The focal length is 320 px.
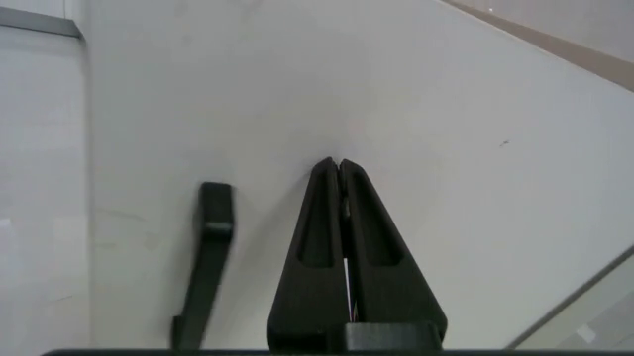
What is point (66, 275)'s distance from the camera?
72.4cm

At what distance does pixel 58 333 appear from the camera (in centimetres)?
62.6

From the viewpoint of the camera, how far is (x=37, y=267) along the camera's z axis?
71.8 cm

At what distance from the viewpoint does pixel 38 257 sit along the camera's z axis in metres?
0.735

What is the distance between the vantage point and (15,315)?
631 mm

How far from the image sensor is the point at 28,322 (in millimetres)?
629

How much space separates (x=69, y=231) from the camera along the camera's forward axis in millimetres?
811

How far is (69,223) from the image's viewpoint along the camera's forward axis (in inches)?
32.60

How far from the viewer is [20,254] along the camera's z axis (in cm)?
72.7
